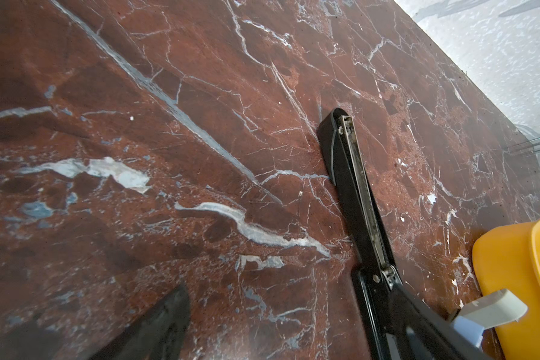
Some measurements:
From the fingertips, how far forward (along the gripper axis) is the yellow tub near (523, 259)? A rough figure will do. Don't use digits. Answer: Four inches
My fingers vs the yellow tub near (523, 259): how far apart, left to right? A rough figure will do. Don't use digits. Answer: Eleven inches right
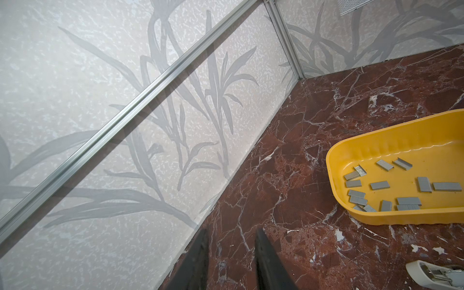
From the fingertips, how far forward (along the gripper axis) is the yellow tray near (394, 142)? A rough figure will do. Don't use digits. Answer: Nine inches
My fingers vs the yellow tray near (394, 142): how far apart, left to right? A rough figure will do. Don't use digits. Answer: Thirteen inches right
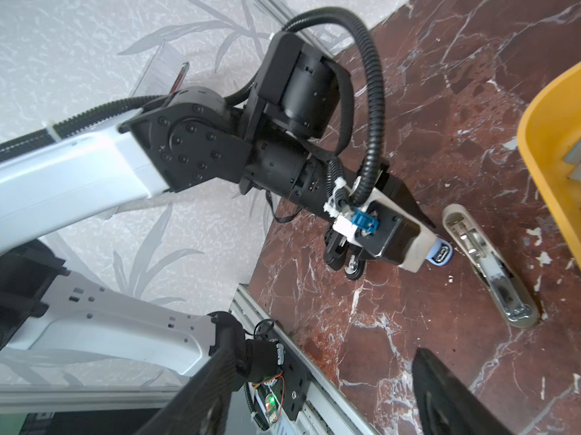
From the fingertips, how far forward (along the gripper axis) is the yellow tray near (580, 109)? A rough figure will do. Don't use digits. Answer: Seven inches
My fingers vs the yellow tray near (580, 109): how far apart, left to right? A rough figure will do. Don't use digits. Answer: Nine inches right
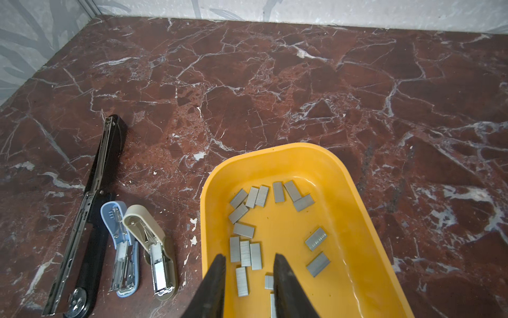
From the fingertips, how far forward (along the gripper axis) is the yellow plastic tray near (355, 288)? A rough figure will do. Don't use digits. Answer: Two inches
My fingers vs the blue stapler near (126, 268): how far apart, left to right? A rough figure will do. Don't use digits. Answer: Six inches left
